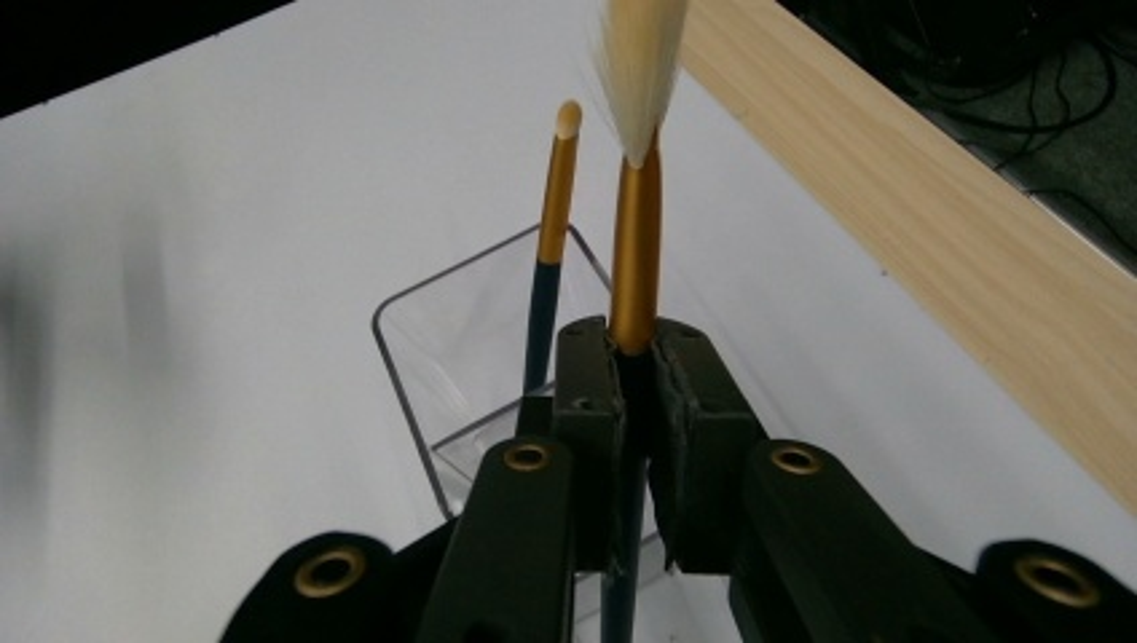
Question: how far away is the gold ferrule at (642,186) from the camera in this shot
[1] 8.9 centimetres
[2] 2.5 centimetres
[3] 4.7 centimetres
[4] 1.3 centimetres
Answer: [1]

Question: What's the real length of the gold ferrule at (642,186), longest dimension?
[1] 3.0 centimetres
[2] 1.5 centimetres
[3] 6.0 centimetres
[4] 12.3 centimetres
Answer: [1]

